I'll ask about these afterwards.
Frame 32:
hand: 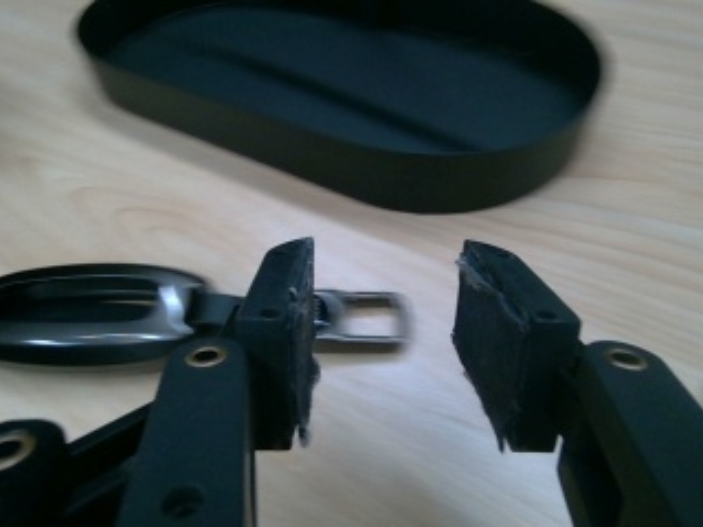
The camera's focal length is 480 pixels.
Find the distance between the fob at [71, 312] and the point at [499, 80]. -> 22.8 cm
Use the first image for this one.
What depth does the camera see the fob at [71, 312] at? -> 15.6 cm
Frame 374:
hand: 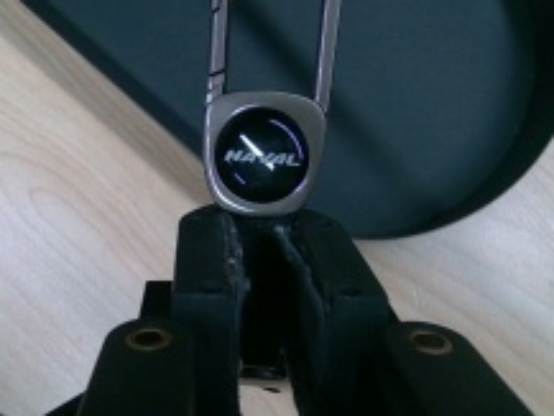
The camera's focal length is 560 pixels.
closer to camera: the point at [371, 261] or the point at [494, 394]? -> the point at [494, 394]
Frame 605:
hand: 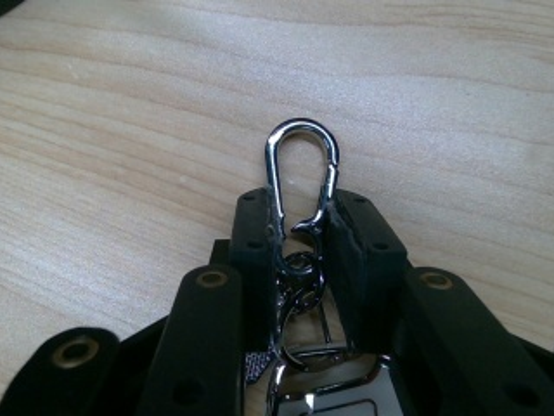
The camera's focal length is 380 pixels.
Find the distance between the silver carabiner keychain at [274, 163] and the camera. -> 11.1 cm
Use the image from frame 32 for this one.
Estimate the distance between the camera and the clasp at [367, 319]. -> 16.4 cm
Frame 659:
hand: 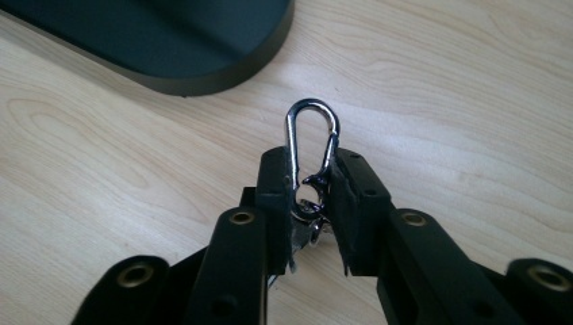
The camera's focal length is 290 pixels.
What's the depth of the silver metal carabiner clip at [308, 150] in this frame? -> 20.2 cm
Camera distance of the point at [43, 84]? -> 21.5 cm
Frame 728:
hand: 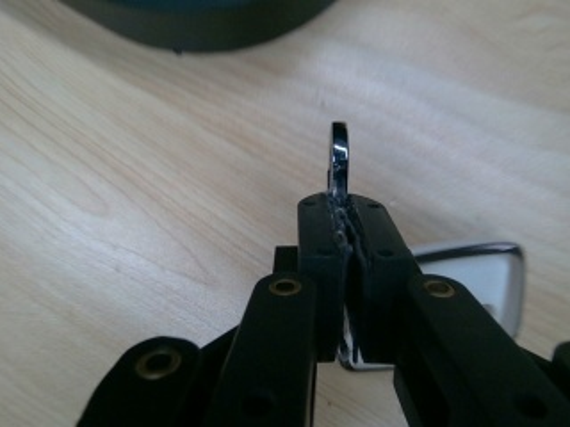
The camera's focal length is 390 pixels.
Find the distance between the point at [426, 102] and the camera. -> 14.7 cm
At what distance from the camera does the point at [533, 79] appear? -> 14.6 cm
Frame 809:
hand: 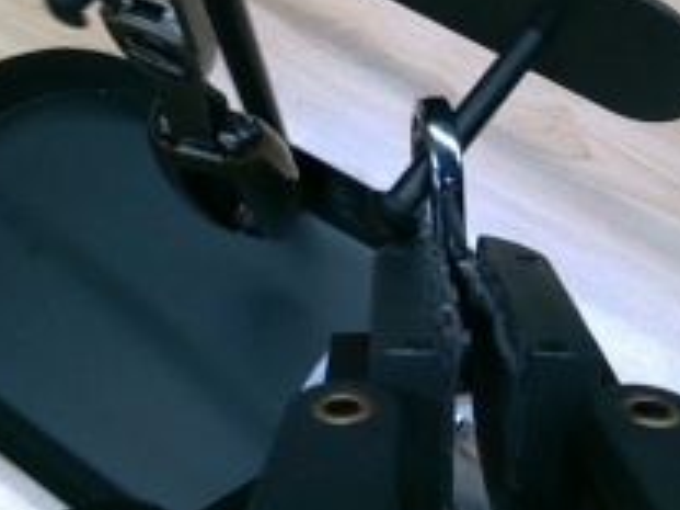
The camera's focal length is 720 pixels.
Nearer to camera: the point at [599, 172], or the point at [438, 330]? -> the point at [438, 330]
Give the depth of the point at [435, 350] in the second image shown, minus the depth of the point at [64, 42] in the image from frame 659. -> -12.2 cm
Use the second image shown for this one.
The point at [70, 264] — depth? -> 22.4 cm
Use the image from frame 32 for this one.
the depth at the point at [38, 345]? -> 14.8 cm
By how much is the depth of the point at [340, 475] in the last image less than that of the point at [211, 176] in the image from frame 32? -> 15.4 cm
